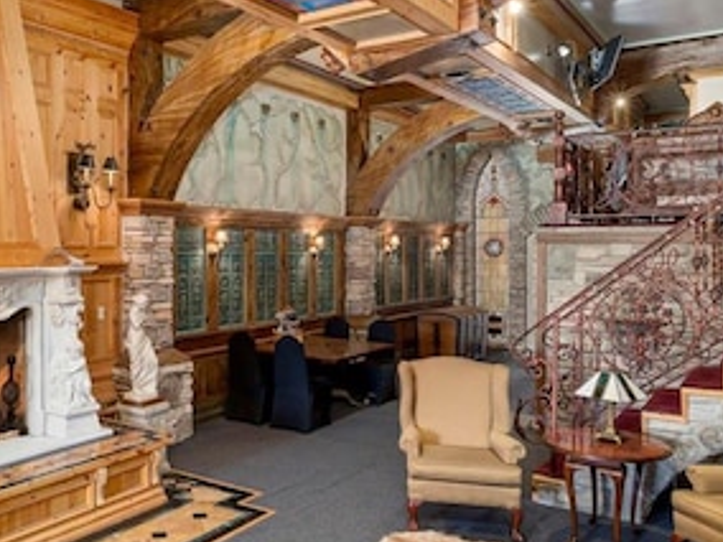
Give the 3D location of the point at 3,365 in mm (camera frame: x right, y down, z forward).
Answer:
(-2505, 670, 4986)

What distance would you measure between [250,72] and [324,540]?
356 centimetres

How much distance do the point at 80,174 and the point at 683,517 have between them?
4740mm

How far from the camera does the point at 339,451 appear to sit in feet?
23.3

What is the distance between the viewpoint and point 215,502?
555 centimetres

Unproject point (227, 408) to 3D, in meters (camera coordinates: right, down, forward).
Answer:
(-1.46, 1.46, 8.10)

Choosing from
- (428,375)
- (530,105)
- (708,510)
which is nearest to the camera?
(708,510)

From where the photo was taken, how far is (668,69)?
8.77 meters

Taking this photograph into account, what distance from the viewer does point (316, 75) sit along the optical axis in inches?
368

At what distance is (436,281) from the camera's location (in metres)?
13.7

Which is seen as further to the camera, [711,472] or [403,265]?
[403,265]

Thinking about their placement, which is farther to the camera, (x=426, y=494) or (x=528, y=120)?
(x=528, y=120)

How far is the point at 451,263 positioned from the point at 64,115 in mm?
9299

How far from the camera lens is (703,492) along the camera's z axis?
16.2 ft

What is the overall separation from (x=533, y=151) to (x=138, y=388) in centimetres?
927

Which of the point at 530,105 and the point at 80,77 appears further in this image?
the point at 530,105

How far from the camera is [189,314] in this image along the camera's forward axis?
7.84 metres

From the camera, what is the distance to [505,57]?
18.6 feet

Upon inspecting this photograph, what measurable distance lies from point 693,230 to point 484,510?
281cm

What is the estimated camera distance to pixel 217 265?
816cm

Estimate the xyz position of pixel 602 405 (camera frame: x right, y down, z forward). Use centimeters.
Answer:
(173, 100, 637)

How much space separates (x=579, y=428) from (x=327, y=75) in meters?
5.46

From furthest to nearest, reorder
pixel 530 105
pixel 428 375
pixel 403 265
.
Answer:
1. pixel 403 265
2. pixel 530 105
3. pixel 428 375
